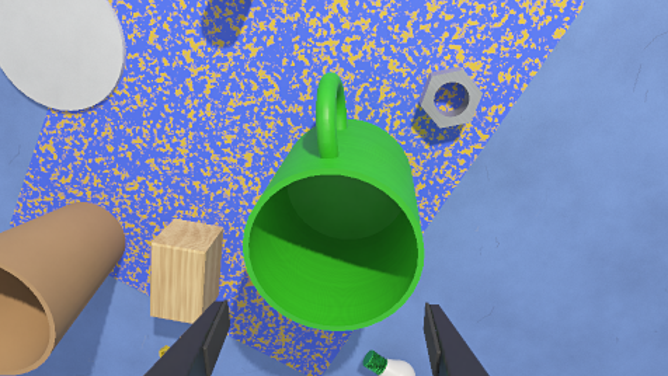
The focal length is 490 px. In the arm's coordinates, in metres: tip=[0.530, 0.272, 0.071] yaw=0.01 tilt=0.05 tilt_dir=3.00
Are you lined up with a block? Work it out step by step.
Block: pixel (185, 270)
Going straight down, the gripper lands at: (352, 173)
Offset right in the picture ≈ -0.108 m
Offset up in the picture ≈ -0.058 m
Picture right, in the arm's axes = (cos(yaw), sin(yaw)) = (cos(0.01), sin(0.01)) = (1.000, 0.010)
Picture up, in the arm's axes = (-sin(yaw), cos(yaw)) = (-0.010, 1.000)
Move = offset right · picture right + offset up · picture up = -0.108 · (1.000, 0.010) + (-0.058) · (-0.010, 1.000) = (-0.107, -0.059) m
Goal = tip + move = (0.530, 0.272) + (-0.107, -0.059) = (0.423, 0.213) m
Length of the move = √((-0.107)² + (-0.059)²) = 0.122 m
Lined up (within 0.02 m)? 0.122 ≥ 0.02, so no
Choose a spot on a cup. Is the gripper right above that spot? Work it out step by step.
Cup: pixel (2, 306)
Going straight down, the gripper lands at: (352, 173)
Offset right in the picture ≈ -0.223 m
Offset up in the picture ≈ -0.077 m
Picture right, in the arm's axes = (cos(yaw), sin(yaw)) = (cos(0.01), sin(0.01)) = (1.000, 0.010)
Picture up, in the arm's axes = (-sin(yaw), cos(yaw)) = (-0.010, 1.000)
Move = offset right · picture right + offset up · picture up = -0.223 · (1.000, 0.010) + (-0.077) · (-0.010, 1.000) = (-0.222, -0.079) m
Goal = tip + move = (0.530, 0.272) + (-0.222, -0.079) = (0.308, 0.193) m
Length of the move = √((-0.222)² + (-0.079)²) = 0.236 m
Lined up (within 0.02 m)? 0.236 ≥ 0.02, so no
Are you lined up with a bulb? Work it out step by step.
Bulb: pixel (392, 372)
Going straight down, the gripper lands at: (352, 173)
Offset right in the picture ≈ 0.031 m
Offset up in the picture ≈ -0.151 m
Picture right, in the arm's axes = (cos(yaw), sin(yaw)) = (cos(0.01), sin(0.01)) = (1.000, 0.010)
Picture up, in the arm's axes = (-sin(yaw), cos(yaw)) = (-0.010, 1.000)
Move = offset right · picture right + offset up · picture up = 0.031 · (1.000, 0.010) + (-0.151) · (-0.010, 1.000) = (0.033, -0.151) m
Goal = tip + move = (0.530, 0.272) + (0.033, -0.151) = (0.563, 0.121) m
Length of the move = √(0.033² + (-0.151)²) = 0.155 m
Lined up (within 0.02 m)? 0.155 ≥ 0.02, so no
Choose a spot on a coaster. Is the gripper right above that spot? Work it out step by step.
Coaster: pixel (56, 38)
Going straight down, the gripper lands at: (352, 173)
Offset right in the picture ≈ -0.190 m
Offset up in the picture ≈ 0.086 m
Picture right, in the arm's axes = (cos(yaw), sin(yaw)) = (cos(0.01), sin(0.01)) = (1.000, 0.010)
Picture up, in the arm's axes = (-sin(yaw), cos(yaw)) = (-0.010, 1.000)
Move = offset right · picture right + offset up · picture up = -0.190 · (1.000, 0.010) + 0.086 · (-0.010, 1.000) = (-0.191, 0.084) m
Goal = tip + move = (0.530, 0.272) + (-0.191, 0.084) = (0.339, 0.356) m
Length of the move = √((-0.191)² + 0.084²) = 0.209 m
Lined up (within 0.02 m)? 0.209 ≥ 0.02, so no
